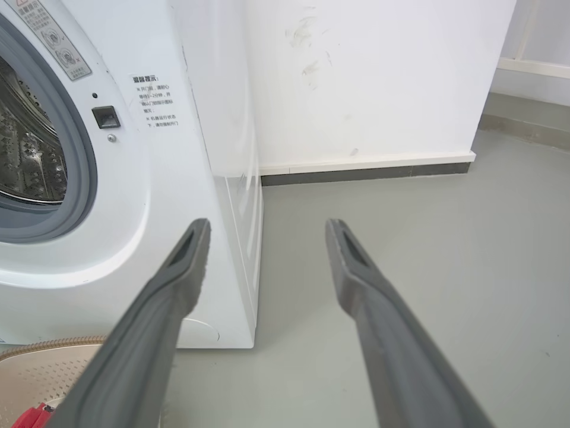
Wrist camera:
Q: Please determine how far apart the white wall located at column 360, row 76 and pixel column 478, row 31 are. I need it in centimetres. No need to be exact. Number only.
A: 32
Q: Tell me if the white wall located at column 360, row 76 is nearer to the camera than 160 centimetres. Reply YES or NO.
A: YES.
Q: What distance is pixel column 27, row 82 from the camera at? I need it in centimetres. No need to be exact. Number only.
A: 26
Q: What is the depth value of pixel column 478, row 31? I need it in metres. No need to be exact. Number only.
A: 0.78
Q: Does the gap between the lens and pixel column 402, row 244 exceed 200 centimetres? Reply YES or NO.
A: NO.
